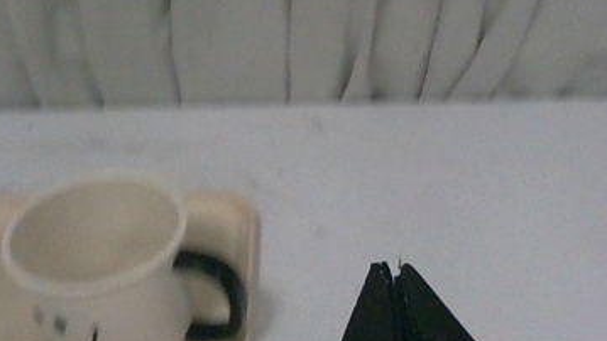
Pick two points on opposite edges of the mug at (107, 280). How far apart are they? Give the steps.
Actual size ≈ 8.5 cm
Edge pixels: (30, 318), (182, 244)
Size in the image = √((182 - 30)² + (318 - 244)²) = 169 px
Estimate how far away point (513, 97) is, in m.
0.632
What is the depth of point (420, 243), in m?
0.470
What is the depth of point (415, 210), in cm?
50.2
